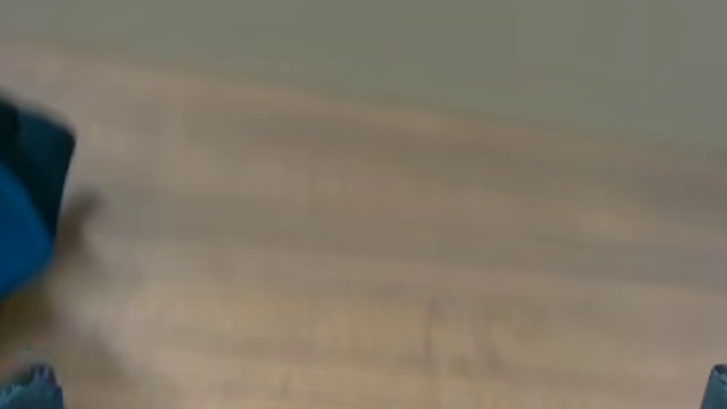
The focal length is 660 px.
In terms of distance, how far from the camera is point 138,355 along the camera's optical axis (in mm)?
321

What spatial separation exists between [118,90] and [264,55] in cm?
13.0

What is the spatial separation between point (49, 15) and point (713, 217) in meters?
0.60

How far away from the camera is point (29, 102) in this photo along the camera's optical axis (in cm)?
50.4

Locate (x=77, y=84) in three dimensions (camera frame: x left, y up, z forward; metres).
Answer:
(0.235, 0.100, 0.545)

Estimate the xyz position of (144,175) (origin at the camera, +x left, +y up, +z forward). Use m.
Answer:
(0.148, 0.020, 0.451)

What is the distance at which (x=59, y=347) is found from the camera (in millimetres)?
318

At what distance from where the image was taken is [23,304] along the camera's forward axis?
1.101 feet

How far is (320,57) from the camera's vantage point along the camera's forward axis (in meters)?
0.60

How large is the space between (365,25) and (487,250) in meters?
0.25

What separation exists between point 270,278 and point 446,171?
201 millimetres

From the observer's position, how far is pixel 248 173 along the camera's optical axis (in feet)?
1.56

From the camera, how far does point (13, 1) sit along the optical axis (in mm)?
566

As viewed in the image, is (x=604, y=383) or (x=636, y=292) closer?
(x=604, y=383)

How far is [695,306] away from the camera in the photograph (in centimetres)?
43.5

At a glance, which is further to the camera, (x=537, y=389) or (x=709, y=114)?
(x=709, y=114)

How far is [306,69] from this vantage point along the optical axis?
60.5cm

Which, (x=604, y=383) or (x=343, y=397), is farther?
(x=604, y=383)

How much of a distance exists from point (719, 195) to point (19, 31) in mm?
646

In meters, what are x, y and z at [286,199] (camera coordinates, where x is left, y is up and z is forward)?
(0.052, 0.004, 0.455)

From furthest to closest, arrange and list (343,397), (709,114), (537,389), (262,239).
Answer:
(709,114) > (262,239) > (537,389) > (343,397)

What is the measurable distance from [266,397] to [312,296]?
3.03 inches

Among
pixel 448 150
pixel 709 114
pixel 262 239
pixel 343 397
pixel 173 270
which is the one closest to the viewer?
pixel 343 397
